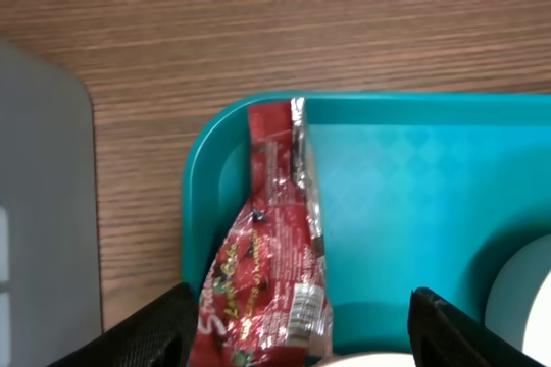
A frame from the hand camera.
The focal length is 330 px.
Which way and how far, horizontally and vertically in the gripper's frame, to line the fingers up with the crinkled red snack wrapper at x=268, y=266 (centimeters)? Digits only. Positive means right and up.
(-2, -4)
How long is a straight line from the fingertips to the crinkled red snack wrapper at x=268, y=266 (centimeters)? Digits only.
7
